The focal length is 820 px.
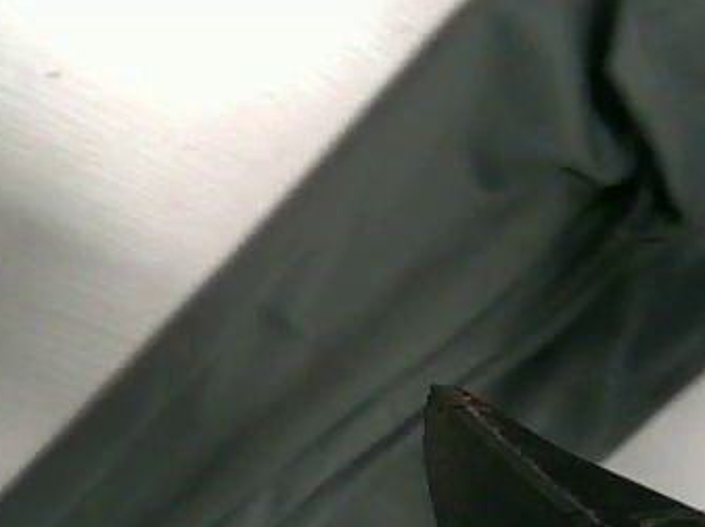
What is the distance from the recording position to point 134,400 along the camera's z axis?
0.288m

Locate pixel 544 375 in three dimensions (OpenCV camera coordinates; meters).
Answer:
(0.079, 0.047, 0.358)

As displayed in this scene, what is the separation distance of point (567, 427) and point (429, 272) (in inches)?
4.26

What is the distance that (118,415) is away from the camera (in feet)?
0.942

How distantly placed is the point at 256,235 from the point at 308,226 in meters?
0.019

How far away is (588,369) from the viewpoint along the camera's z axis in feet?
1.205

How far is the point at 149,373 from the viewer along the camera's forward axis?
0.287 meters

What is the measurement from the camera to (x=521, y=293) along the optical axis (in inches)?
13.38

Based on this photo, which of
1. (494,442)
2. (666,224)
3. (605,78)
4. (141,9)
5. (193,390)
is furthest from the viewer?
(666,224)

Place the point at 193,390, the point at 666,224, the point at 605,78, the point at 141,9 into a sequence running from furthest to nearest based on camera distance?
the point at 666,224
the point at 605,78
the point at 193,390
the point at 141,9

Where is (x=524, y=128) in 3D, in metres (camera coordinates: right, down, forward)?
(0.061, -0.049, 0.317)

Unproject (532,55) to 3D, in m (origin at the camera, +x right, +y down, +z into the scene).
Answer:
(0.062, -0.074, 0.309)

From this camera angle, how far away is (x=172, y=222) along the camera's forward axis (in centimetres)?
27.4

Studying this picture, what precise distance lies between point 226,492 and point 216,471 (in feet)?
0.037

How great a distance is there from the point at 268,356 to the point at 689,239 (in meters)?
0.185

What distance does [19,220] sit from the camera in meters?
0.253

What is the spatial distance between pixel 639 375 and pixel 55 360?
0.827ft

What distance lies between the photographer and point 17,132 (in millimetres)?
244

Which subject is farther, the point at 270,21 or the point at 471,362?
the point at 471,362

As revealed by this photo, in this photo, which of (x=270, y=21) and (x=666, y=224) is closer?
(x=270, y=21)

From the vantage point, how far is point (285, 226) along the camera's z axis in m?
0.290

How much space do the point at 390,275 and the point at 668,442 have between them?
0.184 meters

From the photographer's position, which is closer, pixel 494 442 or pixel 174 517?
pixel 494 442
